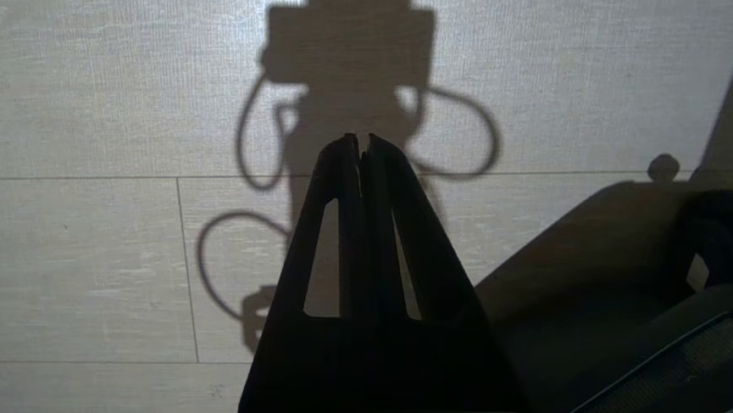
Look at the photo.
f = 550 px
[request] whats closer to the camera the point at <33, 41> or the point at <574, 263>
[reply] the point at <33, 41>
[request] What's the z-distance of the point at <678, 169> from the camera?
[reply] about 491 mm
[request] From the camera, how far is the point at <54, 205>?
[reply] about 462 mm
[request] Depth to the point at <590, 87>, please.
[reply] about 457 mm
[request] Let me know whether the point at <376, 86> is farther from the camera than 880 mm.
[reply] no
[request] How far away from the viewer does the point at <668, 362> sit?
[reply] about 322 mm
